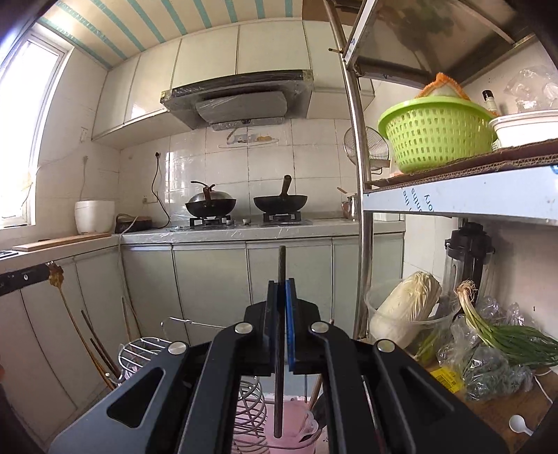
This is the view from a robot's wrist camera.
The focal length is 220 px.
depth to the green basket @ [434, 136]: 194 millimeters
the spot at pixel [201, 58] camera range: 1045 millimeters
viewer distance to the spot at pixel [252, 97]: 1142 millimeters
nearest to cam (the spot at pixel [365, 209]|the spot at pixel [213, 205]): The spot at pixel [365, 209]
